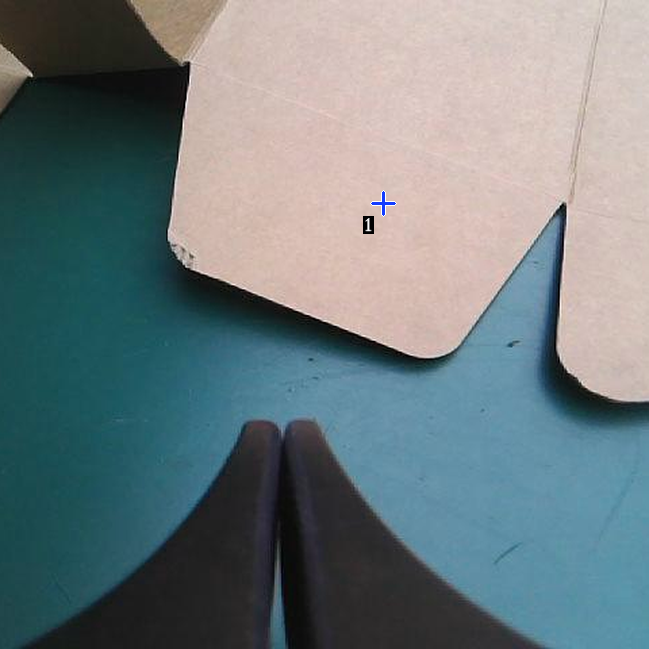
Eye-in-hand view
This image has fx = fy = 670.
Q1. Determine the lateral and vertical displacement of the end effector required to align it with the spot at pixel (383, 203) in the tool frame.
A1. Right by 1.9 inches, up by 0.2 inches.

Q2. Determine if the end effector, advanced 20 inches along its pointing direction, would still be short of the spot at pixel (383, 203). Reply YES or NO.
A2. NO.

